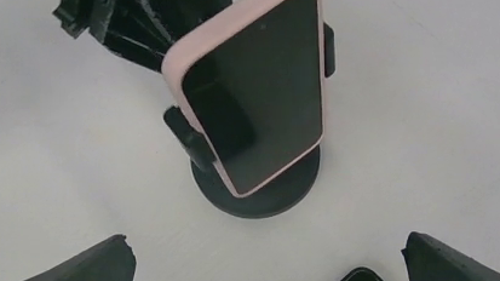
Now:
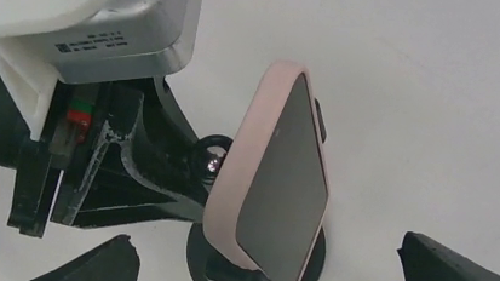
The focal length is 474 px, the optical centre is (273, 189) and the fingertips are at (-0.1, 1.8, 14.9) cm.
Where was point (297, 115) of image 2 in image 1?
[294, 25]
